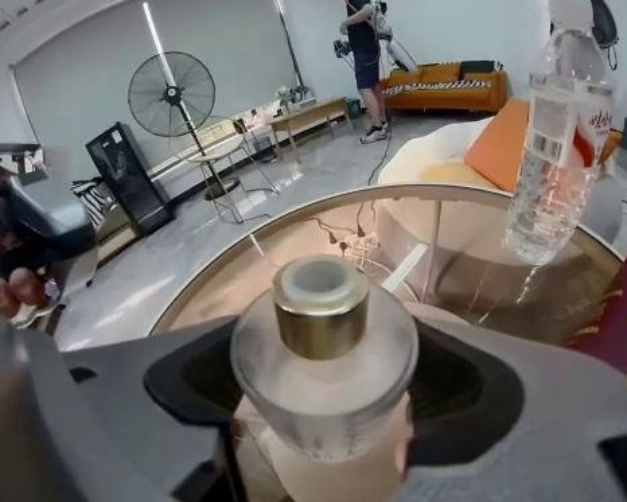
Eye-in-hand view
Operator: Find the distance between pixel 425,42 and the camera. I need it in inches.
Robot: 62.6 in
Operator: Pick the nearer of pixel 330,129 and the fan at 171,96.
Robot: The fan at 171,96
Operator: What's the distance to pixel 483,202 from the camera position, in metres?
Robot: 0.245 m
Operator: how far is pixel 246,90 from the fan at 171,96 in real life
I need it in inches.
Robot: 49.3 in
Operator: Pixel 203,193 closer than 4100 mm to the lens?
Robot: Yes
